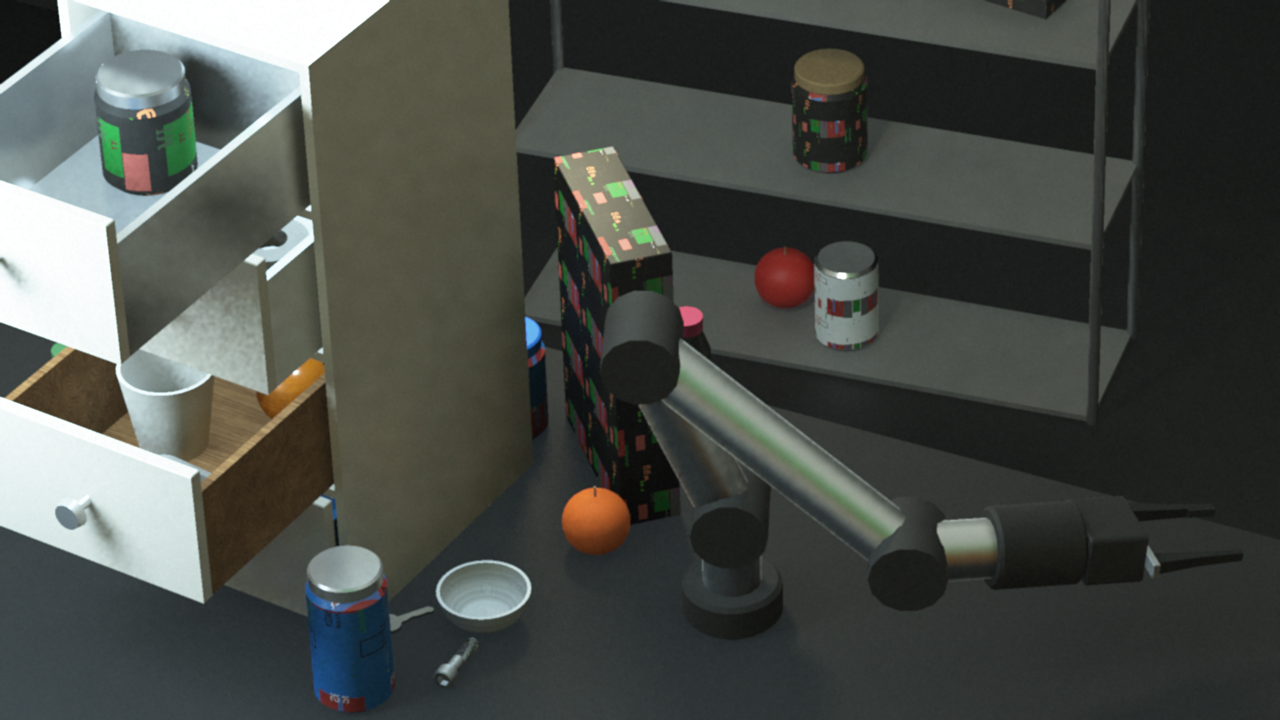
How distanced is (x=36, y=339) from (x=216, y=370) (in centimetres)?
61.0

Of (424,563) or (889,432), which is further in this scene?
(889,432)

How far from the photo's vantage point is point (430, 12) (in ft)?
13.091

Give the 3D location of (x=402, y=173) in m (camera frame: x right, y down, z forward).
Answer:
(-0.197, -0.155, 4.027)

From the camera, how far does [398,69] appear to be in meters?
3.973

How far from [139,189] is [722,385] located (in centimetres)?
50.6

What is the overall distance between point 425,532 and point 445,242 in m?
0.278

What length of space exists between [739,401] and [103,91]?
58.2cm

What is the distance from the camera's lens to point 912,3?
5.381 m

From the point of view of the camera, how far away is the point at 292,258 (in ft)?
12.949

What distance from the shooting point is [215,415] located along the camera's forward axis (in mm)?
4191

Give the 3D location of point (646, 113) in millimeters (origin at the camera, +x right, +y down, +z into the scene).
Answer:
(8, -287, 5653)

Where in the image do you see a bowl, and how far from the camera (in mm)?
(483, 595), 4213 mm

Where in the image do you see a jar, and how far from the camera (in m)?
(349, 629), 4.040 m

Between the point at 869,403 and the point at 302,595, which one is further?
the point at 869,403

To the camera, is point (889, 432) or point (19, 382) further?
point (889, 432)

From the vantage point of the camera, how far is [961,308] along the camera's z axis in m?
5.724

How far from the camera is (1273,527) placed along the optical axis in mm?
5375

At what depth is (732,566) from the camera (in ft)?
13.526
